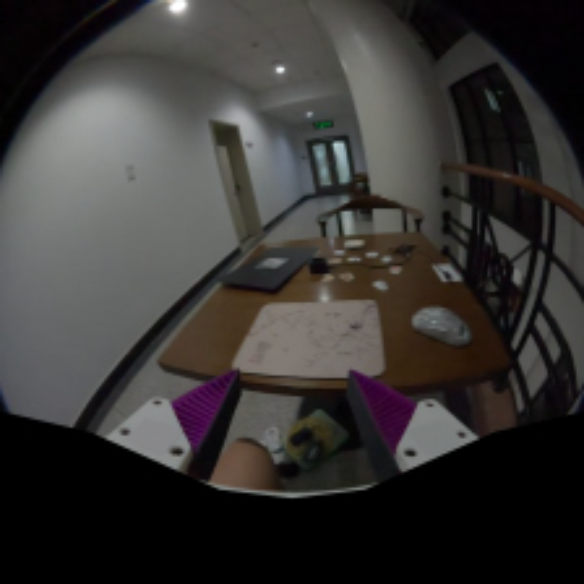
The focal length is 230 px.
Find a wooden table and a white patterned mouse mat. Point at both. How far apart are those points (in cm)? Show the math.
Wooden table: at (235, 327), depth ≈ 50.4 cm
White patterned mouse mat: at (311, 337), depth ≈ 42.8 cm
Difference in the image plane ≈ 16.5 cm
Depth difference = 50.4 - 42.8 = 7.6 cm
Total distance = √(difference in the image plane² + depth difference²) = √(16.5² + 7.6²) = 18.2 cm
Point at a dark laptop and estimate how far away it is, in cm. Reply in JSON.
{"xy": [262, 269], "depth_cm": 73.1}
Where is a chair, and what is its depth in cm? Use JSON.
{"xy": [368, 202], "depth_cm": 146.0}
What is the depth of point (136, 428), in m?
0.065
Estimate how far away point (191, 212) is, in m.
2.311
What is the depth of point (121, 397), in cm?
125.2
